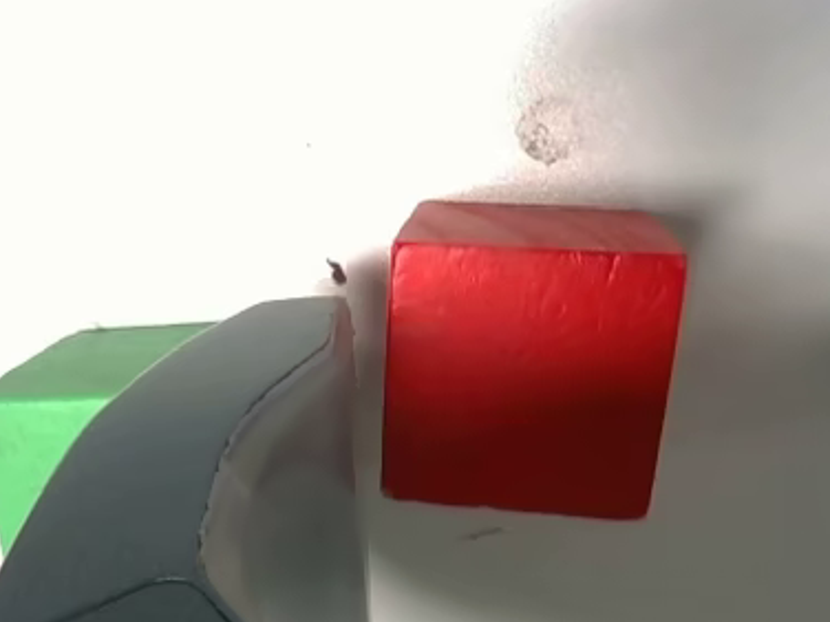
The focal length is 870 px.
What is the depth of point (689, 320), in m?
0.153
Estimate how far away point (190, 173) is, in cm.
15.9
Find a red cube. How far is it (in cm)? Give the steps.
Pixel: (528, 360)
Opposite edges: (384, 344), (672, 370)
Size in the image = sqrt((672 - 384)^2 + (370 - 344)^2) = 289 px
True size ≈ 4.0 cm
Depth = focal length * true size / size in the image = 870 * 4.0 / 289 = 12.0 cm
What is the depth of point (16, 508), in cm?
14.4
